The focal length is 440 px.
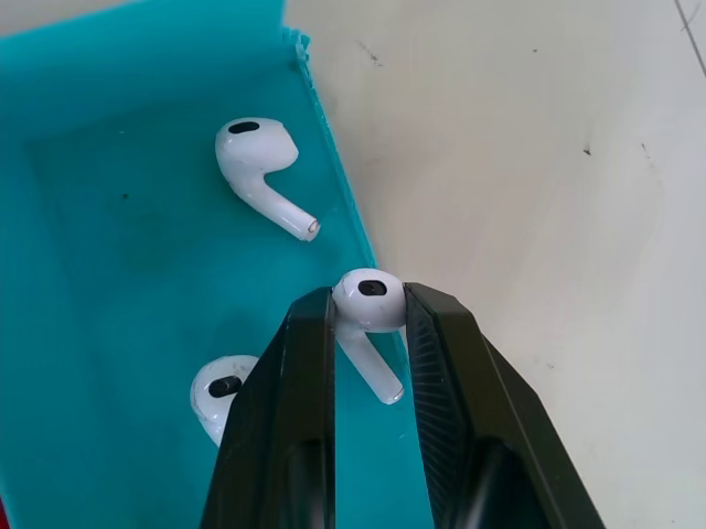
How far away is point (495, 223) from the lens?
143mm

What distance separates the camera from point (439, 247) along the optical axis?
0.139 meters

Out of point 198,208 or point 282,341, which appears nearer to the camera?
point 282,341

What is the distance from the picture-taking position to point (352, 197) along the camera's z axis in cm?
13.6

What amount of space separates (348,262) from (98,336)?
0.249 ft

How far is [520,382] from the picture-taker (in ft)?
0.220

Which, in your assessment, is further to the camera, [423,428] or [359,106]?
[359,106]

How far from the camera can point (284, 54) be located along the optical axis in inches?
5.29

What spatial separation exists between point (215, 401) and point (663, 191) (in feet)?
0.529

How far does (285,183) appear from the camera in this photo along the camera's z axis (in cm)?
13.3

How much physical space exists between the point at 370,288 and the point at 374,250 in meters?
0.038

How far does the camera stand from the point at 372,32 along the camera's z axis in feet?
0.478

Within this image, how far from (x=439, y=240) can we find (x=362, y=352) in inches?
1.90

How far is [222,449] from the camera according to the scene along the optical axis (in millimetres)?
60

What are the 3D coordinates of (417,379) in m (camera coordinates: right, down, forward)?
(0.014, 0.023, 0.087)

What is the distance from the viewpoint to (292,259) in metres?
0.131

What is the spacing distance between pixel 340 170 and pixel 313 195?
1.2 cm

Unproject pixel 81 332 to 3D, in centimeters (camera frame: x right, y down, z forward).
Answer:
(-7.7, 2.0, 12.5)

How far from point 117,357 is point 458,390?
103mm

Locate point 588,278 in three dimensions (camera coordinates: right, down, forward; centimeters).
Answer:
(8.0, 0.5, 14.3)

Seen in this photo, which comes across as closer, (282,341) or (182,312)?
(282,341)
